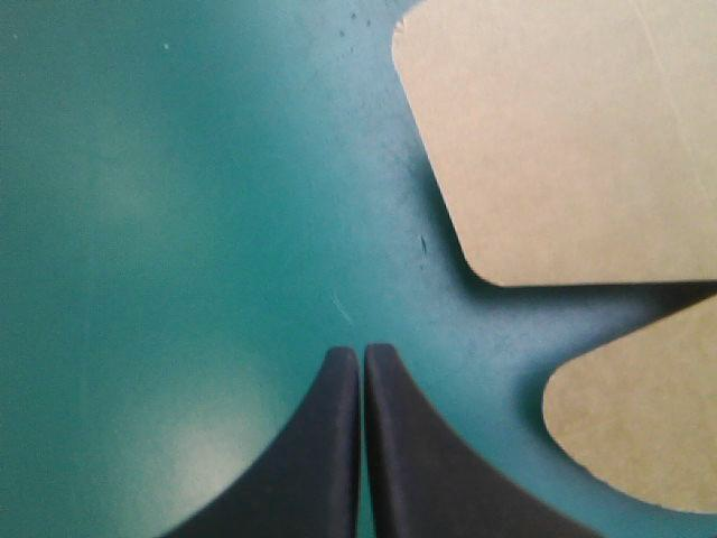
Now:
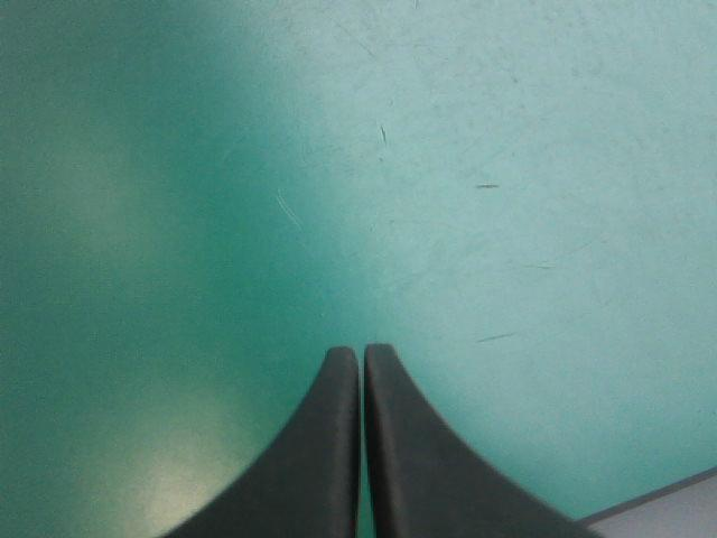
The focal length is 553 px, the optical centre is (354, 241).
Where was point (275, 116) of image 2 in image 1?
[330, 225]
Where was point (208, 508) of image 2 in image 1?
on the gripper
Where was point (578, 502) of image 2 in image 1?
out of view
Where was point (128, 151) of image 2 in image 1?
[206, 255]
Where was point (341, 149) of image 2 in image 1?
[387, 257]
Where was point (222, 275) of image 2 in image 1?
[289, 366]
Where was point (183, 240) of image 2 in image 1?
[255, 335]
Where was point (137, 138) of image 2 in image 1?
[213, 244]
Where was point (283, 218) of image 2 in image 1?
[339, 317]
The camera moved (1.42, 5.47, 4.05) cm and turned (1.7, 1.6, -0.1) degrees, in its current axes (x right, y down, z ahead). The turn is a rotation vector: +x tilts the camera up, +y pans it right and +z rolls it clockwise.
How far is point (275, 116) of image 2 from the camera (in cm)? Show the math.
Same point in image 1: (330, 225)
Lens distortion: small
Without the rotation = (330, 225) rotated by (-1.7, -1.6, 0.1) degrees = (315, 241)
Disparity in y = 241 - 116 = 125 px
Pixels from centre = 241 - 241 = 0 px
Depth = (focal length · move down - pixels from centre · move ahead) / disparity = (553 · 5.47 - 0 · 4.05) / 125 = (3024.91 - 0) / 125 = 3024.91 / 125 = 24.2 cm
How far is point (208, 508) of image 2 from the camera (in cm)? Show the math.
Same point in image 1: it moves with the camera, so can't triangulate
Depth by eye ≈ 6.5 cm
